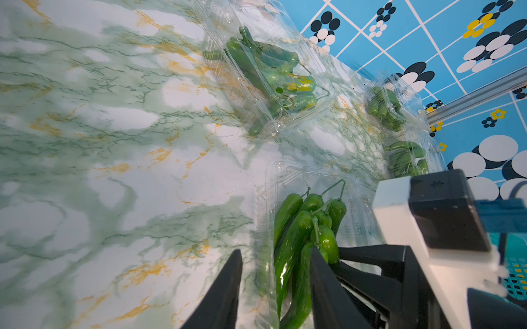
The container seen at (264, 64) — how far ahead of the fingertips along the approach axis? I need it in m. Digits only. 0.189
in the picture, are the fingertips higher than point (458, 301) yes
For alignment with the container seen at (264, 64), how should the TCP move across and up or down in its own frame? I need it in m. 0.010 to the left, 0.078 up
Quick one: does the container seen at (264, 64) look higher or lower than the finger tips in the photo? higher
